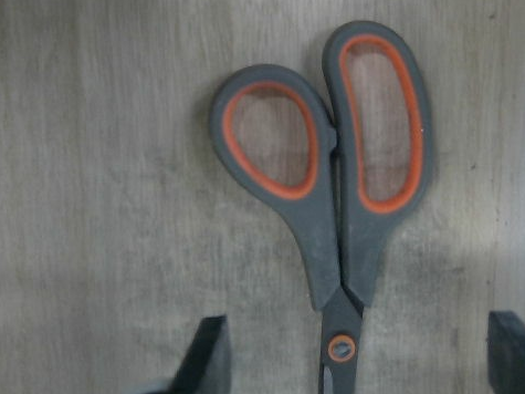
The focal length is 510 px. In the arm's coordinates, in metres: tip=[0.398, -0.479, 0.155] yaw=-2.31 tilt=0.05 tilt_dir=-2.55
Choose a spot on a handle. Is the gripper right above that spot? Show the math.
Handle: at (368, 218)
Going straight down, the gripper lands at: (347, 297)
Error right in the picture ≈ 0.008 m
Error up in the picture ≈ 0.030 m
Picture right, in the arm's axes = (cos(yaw), sin(yaw)) = (cos(-2.31), sin(-2.31)) = (-0.674, -0.739)
Picture up, in the arm's axes = (-sin(yaw), cos(yaw)) = (0.739, -0.674)
Move = error right * picture right + error up * picture up = 0.008 * (-0.674, -0.739) + 0.030 * (0.739, -0.674) = (0.017, -0.026) m
New position = tip + move = (0.398, -0.479) + (0.017, -0.026) = (0.415, -0.505) m
Length of the move = sqrt(0.017^2 + (-0.026)^2) = 0.031 m
Lined up (within 0.02 m)? 0.031 >= 0.02, so no
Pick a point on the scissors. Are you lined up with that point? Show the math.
Scissors: at (342, 251)
Going straight down, the gripper lands at: (347, 297)
Error right in the picture ≈ -0.002 m
Error up in the picture ≈ 0.018 m
Picture right, in the arm's axes = (cos(yaw), sin(yaw)) = (cos(-2.31), sin(-2.31)) = (-0.674, -0.739)
Picture up, in the arm's axes = (-sin(yaw), cos(yaw)) = (0.739, -0.674)
Move = error right * picture right + error up * picture up = -0.002 * (-0.674, -0.739) + 0.018 * (0.739, -0.674) = (0.015, -0.011) m
New position = tip + move = (0.398, -0.479) + (0.015, -0.011) = (0.413, -0.490) m
Length of the move = sqrt(0.015^2 + (-0.011)^2) = 0.019 m
Lined up (within 0.02 m)? 0.019 < 0.02, so yes
